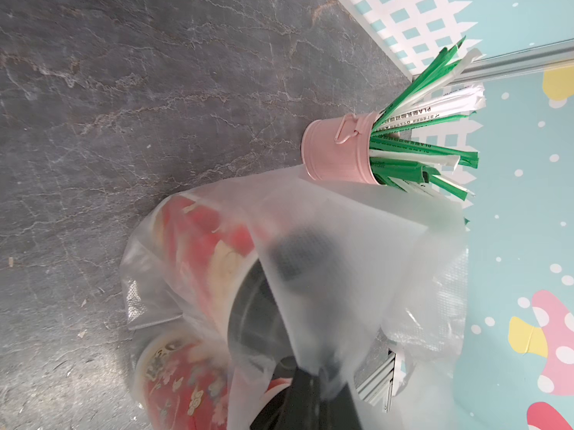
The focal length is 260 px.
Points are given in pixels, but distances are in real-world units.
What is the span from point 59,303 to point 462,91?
448 mm

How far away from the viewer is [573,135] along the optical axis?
45.7cm

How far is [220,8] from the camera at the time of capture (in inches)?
11.06

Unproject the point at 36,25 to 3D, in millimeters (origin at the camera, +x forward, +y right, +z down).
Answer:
(199, -170, -122)

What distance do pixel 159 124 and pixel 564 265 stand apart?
73.3cm

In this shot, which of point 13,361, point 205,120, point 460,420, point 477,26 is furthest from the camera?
point 460,420

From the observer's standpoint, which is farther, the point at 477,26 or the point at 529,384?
the point at 529,384

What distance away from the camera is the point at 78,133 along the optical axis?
219mm

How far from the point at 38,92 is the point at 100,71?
0.139 ft

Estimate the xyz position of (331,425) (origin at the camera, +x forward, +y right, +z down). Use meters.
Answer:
(0.060, 0.011, 0.047)

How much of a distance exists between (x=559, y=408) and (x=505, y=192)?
43.1cm

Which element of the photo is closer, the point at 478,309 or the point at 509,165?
the point at 509,165

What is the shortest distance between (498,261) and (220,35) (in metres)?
0.678

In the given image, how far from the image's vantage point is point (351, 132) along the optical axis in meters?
0.318

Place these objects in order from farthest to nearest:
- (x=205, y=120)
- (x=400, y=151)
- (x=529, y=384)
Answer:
(x=529, y=384)
(x=400, y=151)
(x=205, y=120)

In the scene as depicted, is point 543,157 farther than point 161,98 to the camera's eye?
Yes

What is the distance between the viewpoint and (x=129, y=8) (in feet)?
0.758

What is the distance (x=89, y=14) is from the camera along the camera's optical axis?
21.6 centimetres

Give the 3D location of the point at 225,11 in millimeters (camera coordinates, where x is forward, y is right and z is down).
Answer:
(285, -63, -204)

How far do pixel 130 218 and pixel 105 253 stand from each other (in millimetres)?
33

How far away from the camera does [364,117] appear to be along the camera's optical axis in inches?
12.45

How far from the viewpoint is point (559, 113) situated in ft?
1.553

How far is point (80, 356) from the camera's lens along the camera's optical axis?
0.236 metres
